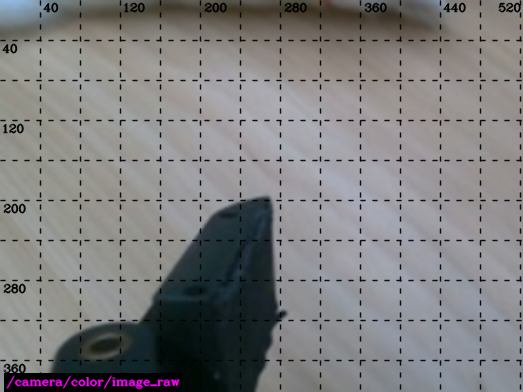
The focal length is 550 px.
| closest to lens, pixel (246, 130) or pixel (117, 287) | pixel (117, 287) |
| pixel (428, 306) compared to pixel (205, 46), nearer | pixel (428, 306) |
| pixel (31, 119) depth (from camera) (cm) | 20.3 |
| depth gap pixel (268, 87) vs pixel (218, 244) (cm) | 12.5 |
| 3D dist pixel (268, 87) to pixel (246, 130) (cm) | 2.2 |
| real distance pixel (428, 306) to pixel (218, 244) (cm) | 10.0 |
